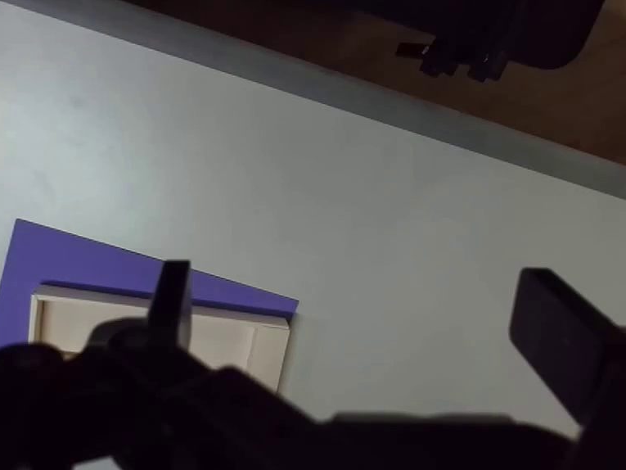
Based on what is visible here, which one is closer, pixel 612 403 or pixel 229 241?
pixel 612 403

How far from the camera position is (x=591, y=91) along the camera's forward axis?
4.697 feet

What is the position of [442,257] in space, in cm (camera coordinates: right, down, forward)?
(14.7, 2.6, 71.6)

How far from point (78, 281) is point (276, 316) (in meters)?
0.230

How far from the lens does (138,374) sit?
103 millimetres

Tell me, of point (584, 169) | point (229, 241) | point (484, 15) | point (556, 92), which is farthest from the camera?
point (556, 92)

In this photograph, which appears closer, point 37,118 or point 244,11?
point 37,118

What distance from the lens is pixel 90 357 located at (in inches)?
4.47

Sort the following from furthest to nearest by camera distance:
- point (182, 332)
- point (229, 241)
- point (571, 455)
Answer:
point (229, 241)
point (182, 332)
point (571, 455)

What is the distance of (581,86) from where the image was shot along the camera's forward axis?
1.423 m

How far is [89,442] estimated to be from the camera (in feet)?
0.366

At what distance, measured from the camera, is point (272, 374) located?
0.708 m

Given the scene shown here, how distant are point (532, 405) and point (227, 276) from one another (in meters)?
0.438

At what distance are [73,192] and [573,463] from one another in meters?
0.608

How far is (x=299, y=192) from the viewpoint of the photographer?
65.7 cm

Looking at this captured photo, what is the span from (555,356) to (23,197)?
0.588m

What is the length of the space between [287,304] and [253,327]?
0.160 feet

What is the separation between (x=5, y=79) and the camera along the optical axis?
561 mm

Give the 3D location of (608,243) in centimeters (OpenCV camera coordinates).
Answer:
(34.1, 0.9, 74.8)

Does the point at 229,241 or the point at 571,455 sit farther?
the point at 229,241

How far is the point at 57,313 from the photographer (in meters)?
0.653

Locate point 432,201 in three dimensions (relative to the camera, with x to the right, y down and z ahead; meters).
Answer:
(0.131, -0.038, 0.688)

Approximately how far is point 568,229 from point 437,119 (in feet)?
0.697
